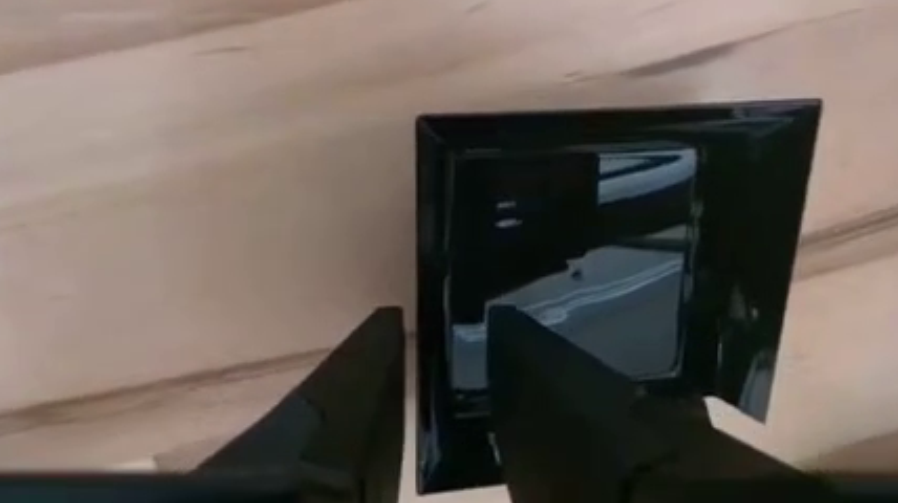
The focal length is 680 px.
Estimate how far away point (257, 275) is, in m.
0.111
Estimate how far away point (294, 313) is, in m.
0.114
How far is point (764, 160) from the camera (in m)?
0.100
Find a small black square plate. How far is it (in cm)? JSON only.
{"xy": [613, 216], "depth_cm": 9.9}
